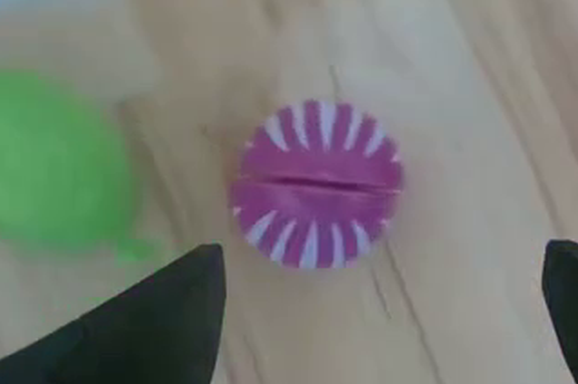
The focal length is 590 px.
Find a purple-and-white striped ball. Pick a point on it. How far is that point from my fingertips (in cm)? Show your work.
Where the fingertips would meet: at (387, 263), depth ≈ 10.9 cm
Purple-and-white striped ball: at (317, 185), depth ≈ 17.6 cm
Forward = object depth − fingertip depth = 17.6 − 10.9 = 6.7 cm
Right of the fingertips ≈ -1.4 cm
Down from the fingertips ≈ -1.2 cm
Distance = √(forward² + right² + down²) = √(6.7² + (-1.4)² + (-1.2)²) = 6.9 cm
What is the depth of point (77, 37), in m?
0.213
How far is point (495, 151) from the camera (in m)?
0.219
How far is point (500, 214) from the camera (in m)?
0.219
